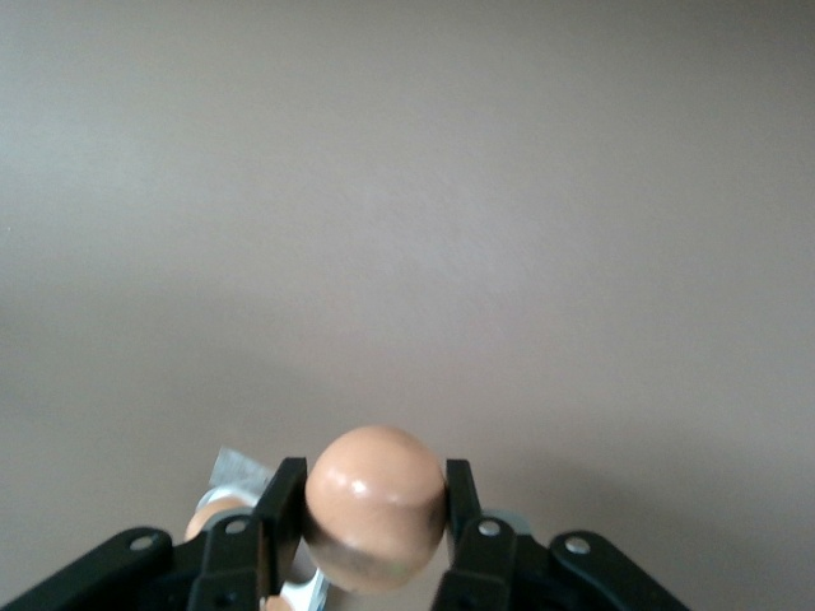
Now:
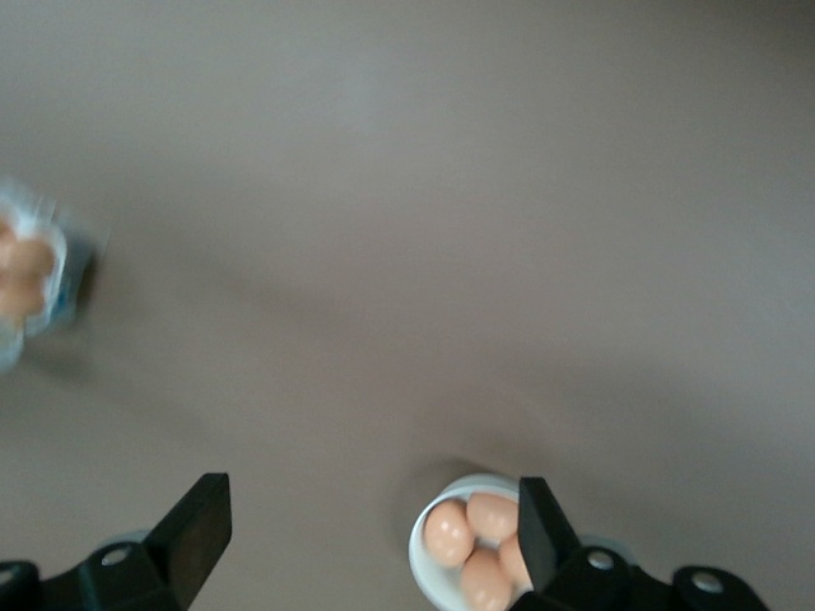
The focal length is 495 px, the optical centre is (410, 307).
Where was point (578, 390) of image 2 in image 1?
out of view
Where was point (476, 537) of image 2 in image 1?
out of view
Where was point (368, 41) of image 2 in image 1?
[763, 235]
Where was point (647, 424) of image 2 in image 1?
out of view
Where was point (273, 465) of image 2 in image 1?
out of view
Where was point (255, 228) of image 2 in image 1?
[605, 506]
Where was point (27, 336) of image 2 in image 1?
out of view
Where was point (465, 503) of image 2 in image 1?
out of view
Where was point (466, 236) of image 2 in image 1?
out of view
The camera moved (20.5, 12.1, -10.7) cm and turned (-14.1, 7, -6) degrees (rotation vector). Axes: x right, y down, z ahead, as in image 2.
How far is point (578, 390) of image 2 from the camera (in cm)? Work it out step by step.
Same point in image 1: out of view, so can't triangulate
Estimated depth ~ 39.4 cm
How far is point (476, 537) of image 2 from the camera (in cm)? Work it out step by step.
Same point in image 1: out of view, so can't triangulate
Estimated depth ~ 39.6 cm
